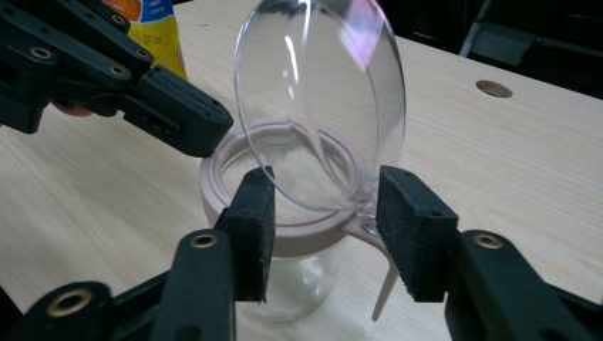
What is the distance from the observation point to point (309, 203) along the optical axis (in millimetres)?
94

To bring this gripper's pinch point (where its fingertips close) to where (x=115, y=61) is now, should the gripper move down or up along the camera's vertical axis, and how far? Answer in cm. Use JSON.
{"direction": "up", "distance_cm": 5.0}

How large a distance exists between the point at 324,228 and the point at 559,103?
469mm

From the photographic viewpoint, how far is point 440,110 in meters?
0.379

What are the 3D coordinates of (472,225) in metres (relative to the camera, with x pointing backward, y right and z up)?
(-0.253, 0.142, -0.045)

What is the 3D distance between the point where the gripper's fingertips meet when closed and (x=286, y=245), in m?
0.028

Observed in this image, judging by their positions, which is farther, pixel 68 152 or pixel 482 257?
pixel 68 152

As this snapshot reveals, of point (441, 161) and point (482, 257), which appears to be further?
point (441, 161)

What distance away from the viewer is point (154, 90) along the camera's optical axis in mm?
121

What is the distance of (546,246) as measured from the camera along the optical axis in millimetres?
245

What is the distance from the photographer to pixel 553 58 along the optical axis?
104.2cm

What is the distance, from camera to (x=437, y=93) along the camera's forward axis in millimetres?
410

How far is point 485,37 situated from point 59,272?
1552 mm

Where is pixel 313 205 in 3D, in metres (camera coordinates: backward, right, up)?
(-0.095, 0.004, -0.010)

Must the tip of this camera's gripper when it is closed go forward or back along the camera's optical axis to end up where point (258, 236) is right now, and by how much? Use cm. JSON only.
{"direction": "back", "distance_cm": 4.1}

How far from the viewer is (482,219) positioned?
0.851ft

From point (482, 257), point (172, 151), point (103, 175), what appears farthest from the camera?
point (172, 151)

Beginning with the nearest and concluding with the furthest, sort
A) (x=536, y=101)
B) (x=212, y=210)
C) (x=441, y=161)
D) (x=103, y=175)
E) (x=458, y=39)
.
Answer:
1. (x=212, y=210)
2. (x=103, y=175)
3. (x=441, y=161)
4. (x=536, y=101)
5. (x=458, y=39)

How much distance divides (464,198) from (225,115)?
0.231m

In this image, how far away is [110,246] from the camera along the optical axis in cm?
21.1

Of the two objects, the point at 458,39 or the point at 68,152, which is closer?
the point at 68,152

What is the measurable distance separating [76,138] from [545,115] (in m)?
0.537

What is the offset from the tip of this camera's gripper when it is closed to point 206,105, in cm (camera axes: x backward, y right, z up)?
(-2.2, -5.0, 3.7)

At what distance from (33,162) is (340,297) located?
0.274 m

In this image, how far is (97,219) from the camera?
0.743 ft

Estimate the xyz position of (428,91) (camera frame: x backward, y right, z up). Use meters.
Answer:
(-0.410, 0.171, 0.106)

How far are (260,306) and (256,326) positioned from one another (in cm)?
1.2
